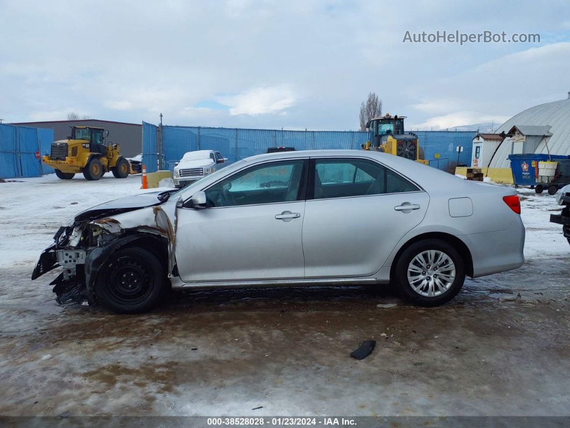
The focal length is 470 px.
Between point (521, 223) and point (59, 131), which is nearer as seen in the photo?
point (521, 223)

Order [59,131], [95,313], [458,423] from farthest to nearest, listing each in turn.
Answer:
[59,131] → [95,313] → [458,423]

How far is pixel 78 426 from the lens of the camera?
2.81 meters

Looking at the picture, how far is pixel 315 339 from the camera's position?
159 inches

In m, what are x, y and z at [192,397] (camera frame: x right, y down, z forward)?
(-0.62, 1.23, 3.12)

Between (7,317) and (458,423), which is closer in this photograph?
(458,423)

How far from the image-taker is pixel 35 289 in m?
5.51

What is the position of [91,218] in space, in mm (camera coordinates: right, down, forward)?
(-1940, 43, 4668)

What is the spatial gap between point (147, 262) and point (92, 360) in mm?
1099

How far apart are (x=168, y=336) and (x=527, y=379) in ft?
9.42

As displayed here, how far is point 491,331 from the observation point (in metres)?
4.18

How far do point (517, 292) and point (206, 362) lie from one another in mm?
3652

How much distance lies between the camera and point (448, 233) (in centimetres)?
463

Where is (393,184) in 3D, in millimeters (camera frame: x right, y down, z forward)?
(1109, -301, 4750)

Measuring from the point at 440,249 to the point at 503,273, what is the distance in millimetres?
1999

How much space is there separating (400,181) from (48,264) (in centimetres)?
374

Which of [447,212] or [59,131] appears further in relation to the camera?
[59,131]

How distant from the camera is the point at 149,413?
2934 mm

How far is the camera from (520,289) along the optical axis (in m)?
5.39

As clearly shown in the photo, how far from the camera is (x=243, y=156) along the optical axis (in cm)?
3081

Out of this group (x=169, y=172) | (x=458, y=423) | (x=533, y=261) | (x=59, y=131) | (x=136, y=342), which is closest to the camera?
(x=458, y=423)

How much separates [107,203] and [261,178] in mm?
1748

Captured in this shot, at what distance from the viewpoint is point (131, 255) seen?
4.50m
